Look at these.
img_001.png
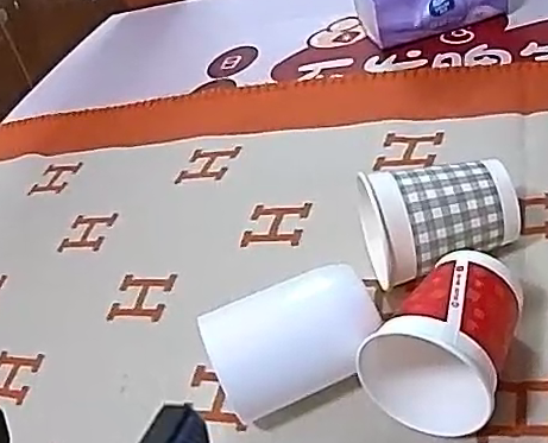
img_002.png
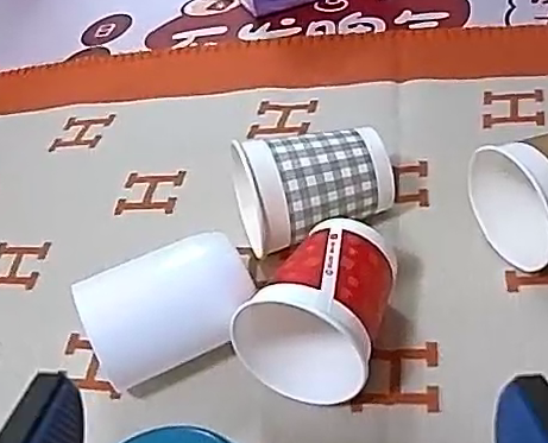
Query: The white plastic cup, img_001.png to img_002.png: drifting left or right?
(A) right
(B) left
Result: B
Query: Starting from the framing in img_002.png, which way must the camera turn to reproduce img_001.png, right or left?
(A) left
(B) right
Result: A
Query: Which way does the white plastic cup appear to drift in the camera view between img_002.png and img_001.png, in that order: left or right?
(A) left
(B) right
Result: B
